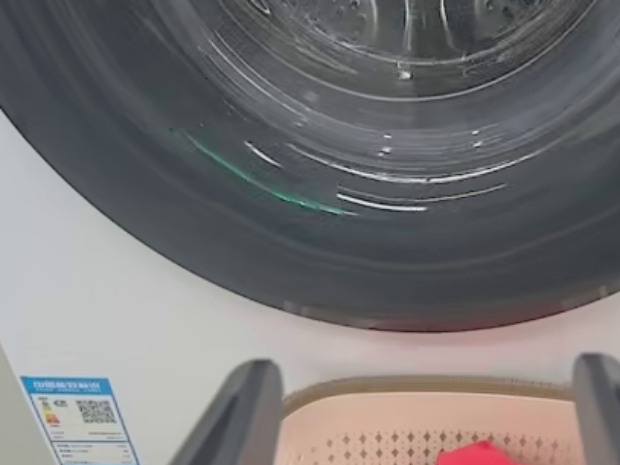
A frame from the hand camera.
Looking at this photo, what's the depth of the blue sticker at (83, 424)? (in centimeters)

~62.8 cm

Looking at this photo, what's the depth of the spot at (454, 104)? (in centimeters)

~44.7 cm

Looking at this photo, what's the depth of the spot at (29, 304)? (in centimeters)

~56.6 cm

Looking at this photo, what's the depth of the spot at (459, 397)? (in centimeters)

~52.6 cm

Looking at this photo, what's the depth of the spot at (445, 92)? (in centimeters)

~44.9 cm

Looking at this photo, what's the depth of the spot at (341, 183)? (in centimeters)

~44.8 cm

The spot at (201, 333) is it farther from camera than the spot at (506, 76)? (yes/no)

yes

